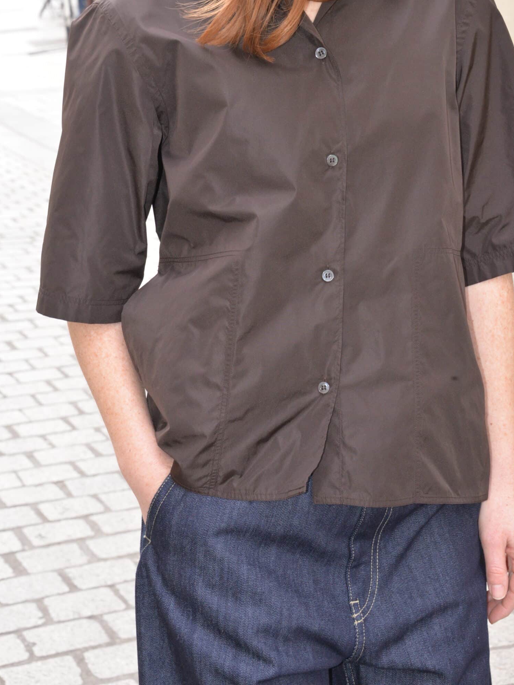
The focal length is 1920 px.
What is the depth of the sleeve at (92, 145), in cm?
188.0
